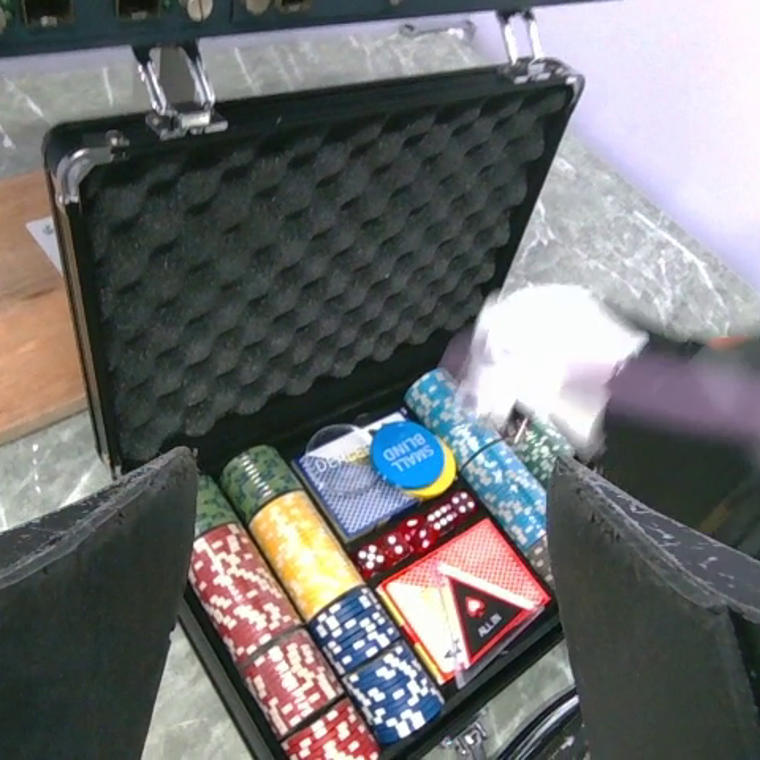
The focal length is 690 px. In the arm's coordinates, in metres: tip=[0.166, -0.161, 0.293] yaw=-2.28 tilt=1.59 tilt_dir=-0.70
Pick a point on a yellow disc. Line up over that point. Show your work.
Yellow disc: pixel (292, 534)
Where the gripper would land: (243, 737)
Offset right in the picture ≈ 0.009 m
Offset up in the picture ≈ 0.103 m
Picture right, in the arm's axes = (cos(yaw), sin(yaw)) = (cos(-2.28), sin(-2.28)) = (-0.651, -0.759)
Picture up, in the arm's axes = (-sin(yaw), cos(yaw)) = (0.759, -0.651)
Move = offset right * picture right + offset up * picture up = 0.009 * (-0.651, -0.759) + 0.103 * (0.759, -0.651) = (0.072, -0.074) m
New position = tip + move = (0.166, -0.161) + (0.072, -0.074) = (0.238, -0.235) m
Distance to move = sqrt(0.072^2 + (-0.074)^2) = 0.103 m
Lined up before the move (within 0.02 m)? 0.103 >= 0.02, so no
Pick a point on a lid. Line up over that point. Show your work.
Lid: pixel (292, 244)
Where the gripper would land: (243, 737)
Offset right in the picture ≈ -0.022 m, ignoring height (the point only appears right of the landing spot because of the viewpoint)
Offset up in the picture ≈ 0.198 m
Picture right, in the arm's axes = (cos(yaw), sin(yaw)) = (cos(-2.28), sin(-2.28)) = (-0.651, -0.759)
Picture up, in the arm's axes = (-sin(yaw), cos(yaw)) = (0.759, -0.651)
Move = offset right * picture right + offset up * picture up = -0.022 * (-0.651, -0.759) + 0.198 * (0.759, -0.651) = (0.165, -0.112) m
New position = tip + move = (0.166, -0.161) + (0.165, -0.112) = (0.331, -0.273) m
Distance to move = sqrt(0.165^2 + (-0.112)^2) = 0.199 m
Lined up before the move (within 0.02 m)? 0.199 >= 0.02, so no
